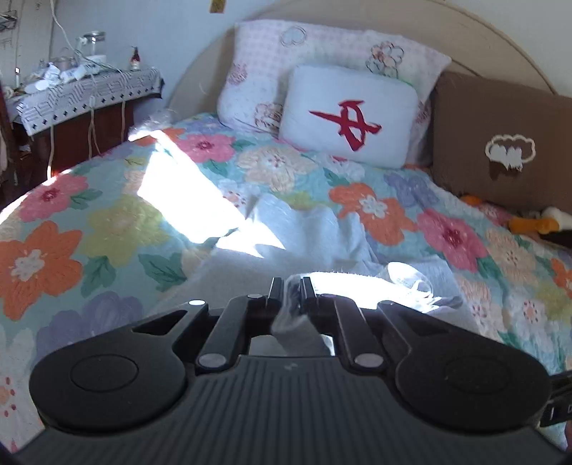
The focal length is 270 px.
<question>Does the spot at pixel (x=343, y=133) sit beyond the 100 cm mark from the camera?</question>
<answer>no</answer>
<question>Does the spot at pixel (x=200, y=28) sit beyond the 50 cm mark from the camera?</question>
<answer>yes</answer>
<question>Does the spot at pixel (x=477, y=165) sit beyond the 36 cm mark from the camera?</question>
<answer>yes</answer>
<question>Does the spot at pixel (x=99, y=365) sit beyond the 10 cm mark from the camera?</question>
<answer>no</answer>
<question>Does the spot at pixel (x=210, y=118) sit beyond the 100 cm mark from the camera?</question>
<answer>no</answer>
